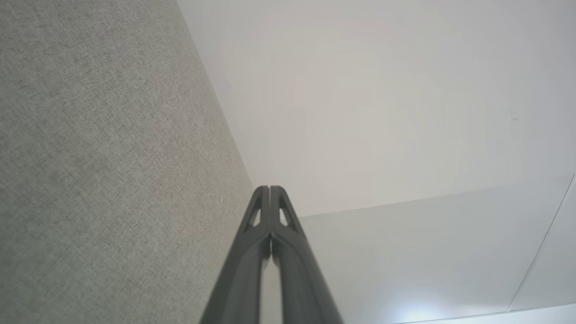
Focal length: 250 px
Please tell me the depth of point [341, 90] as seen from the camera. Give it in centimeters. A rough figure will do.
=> 58 centimeters.
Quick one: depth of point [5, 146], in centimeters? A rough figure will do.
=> 11 centimeters.
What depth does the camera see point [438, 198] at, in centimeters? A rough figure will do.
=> 75 centimeters.
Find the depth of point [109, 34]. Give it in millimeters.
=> 180 millimeters.
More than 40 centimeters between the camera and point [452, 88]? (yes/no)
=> Yes.
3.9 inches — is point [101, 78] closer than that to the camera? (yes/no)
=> No.
